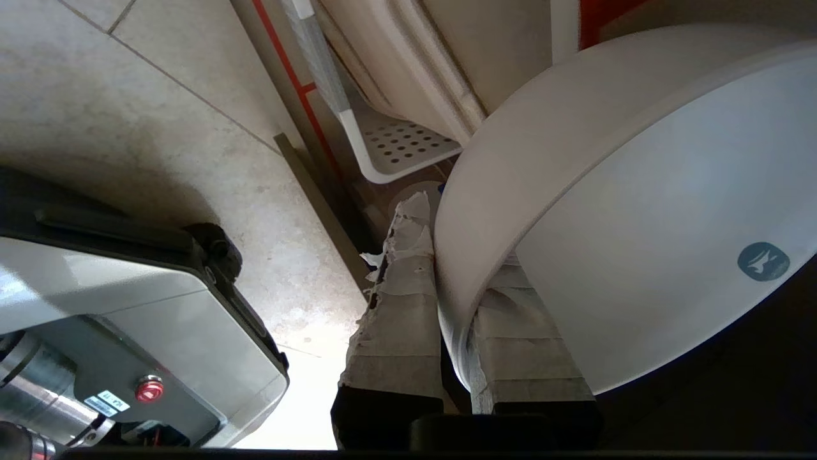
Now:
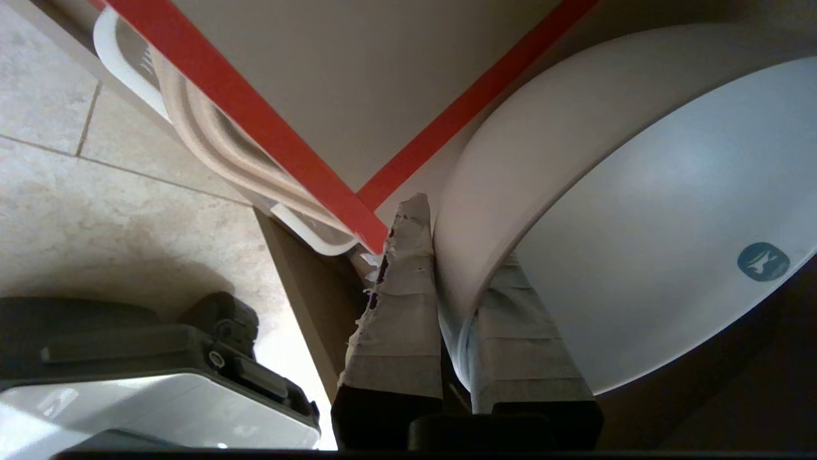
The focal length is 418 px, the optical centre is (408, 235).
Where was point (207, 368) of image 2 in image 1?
[206, 276]
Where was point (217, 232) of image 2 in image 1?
[222, 160]
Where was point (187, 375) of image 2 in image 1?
[187, 275]
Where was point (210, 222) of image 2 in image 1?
[219, 146]
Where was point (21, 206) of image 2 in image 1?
[28, 67]
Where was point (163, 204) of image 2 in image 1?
[179, 113]
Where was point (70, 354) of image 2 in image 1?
[67, 222]
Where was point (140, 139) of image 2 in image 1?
[179, 38]
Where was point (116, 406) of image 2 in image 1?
[104, 288]
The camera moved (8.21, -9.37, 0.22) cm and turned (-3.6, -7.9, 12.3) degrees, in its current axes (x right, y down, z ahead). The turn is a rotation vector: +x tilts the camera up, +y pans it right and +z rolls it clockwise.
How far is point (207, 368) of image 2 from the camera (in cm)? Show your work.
In image 1: (206, 276)
Lens distortion: small
Without the rotation = (206, 276) rotated by (3.6, 7.9, -12.3) degrees = (283, 282)
Disparity in y = 282 - 368 = -86 px
Pixels from centre = 282 - 235 = 47 px
Depth = (focal length * move down - pixels from centre * move ahead) / disparity = (418 * (-9.37) - 47 * 0.22) / (-86) = (-3916.66 - 10.34) / (-86) = -3927 / (-86) = 45.7 cm
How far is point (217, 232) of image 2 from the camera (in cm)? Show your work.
In image 1: (222, 160)
Lens distortion: small
Without the rotation = (222, 160) rotated by (3.6, 7.9, -12.3) degrees = (272, 171)
Disparity in y = 171 - 232 = -61 px
Pixels from centre = 171 - 235 = -64 px
Depth = (focal length * move down - pixels from centre * move ahead) / disparity = (418 * (-9.37) - (-64) * 0.22) / (-61) = (-3916.66 - (-14.08)) / (-61) = -3902.58 / (-61) = 64.0 cm
